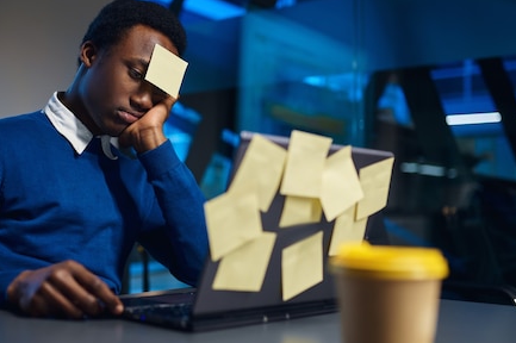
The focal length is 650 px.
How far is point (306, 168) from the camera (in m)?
0.751
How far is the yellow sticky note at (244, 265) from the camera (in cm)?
74.1
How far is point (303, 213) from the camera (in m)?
0.771
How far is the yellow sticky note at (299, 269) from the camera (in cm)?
82.5
